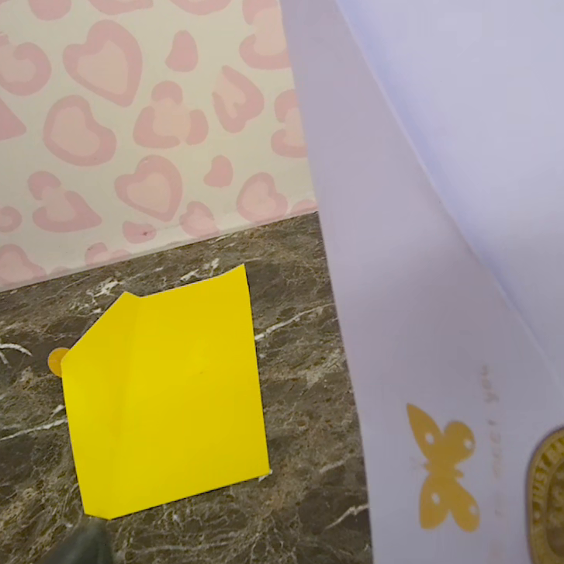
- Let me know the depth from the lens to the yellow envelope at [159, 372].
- That's 439 mm.
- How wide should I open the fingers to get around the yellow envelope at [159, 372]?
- Roughly 143 mm.
